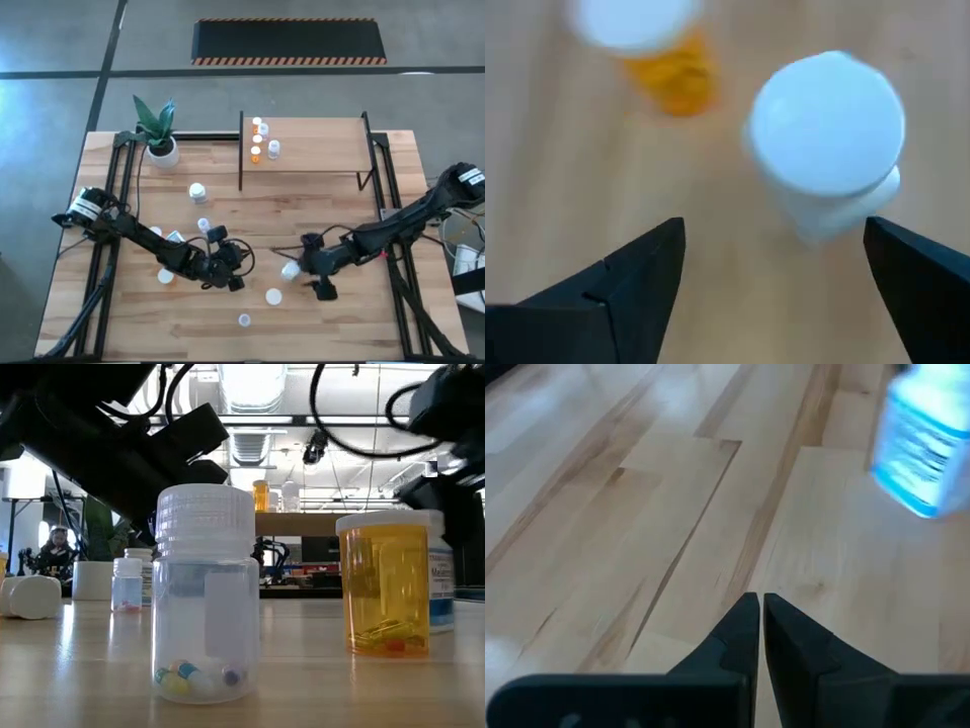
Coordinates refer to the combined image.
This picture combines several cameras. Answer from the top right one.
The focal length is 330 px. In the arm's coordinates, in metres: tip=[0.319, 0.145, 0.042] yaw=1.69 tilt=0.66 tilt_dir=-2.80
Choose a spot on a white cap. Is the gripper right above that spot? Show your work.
White cap: pixel (829, 130)
Going straight down, the gripper lands at: (795, 252)
Offset right in the picture ≈ 0.013 m
Offset up in the picture ≈ 0.026 m
Picture right, in the arm's axes = (cos(yaw), sin(yaw)) = (cos(1.69), sin(1.69)) = (-0.119, 0.993)
Picture up, in the arm's axes = (-sin(yaw), cos(yaw)) = (-0.993, -0.119)
Move = offset right × picture right + offset up × picture up = 0.013 × (-0.119, 0.993) + 0.026 × (-0.993, -0.119) = (-0.027, 0.010) m
Target = tip + move = (0.319, 0.145) + (-0.027, 0.010) = (0.292, 0.155) m
Distance to move = √((-0.027)² + 0.010²) = 0.029 m
Lined up (within 0.02 m)? 0.029 ≥ 0.02, so no
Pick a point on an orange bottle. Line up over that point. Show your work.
Orange bottle: pixel (664, 60)
Going straight down, the gripper lands at: (795, 252)
Offset right in the picture ≈ -0.048 m
Offset up in the picture ≈ 0.072 m
Picture right, in the arm's axes = (cos(yaw), sin(yaw)) = (cos(1.69), sin(1.69)) = (-0.119, 0.993)
Picture up, in the arm's axes = (-sin(yaw), cos(yaw)) = (-0.993, -0.119)
Move = offset right × picture right + offset up × picture up = -0.048 × (-0.119, 0.993) + 0.072 × (-0.993, -0.119) = (-0.066, -0.056) m
Target = tip + move = (0.319, 0.145) + (-0.066, -0.056) = (0.253, 0.089) m
Distance to move = √((-0.066)² + (-0.056)²) = 0.087 m
Lined up before moving (within 0.02 m)? 0.087 ≥ 0.02, so no
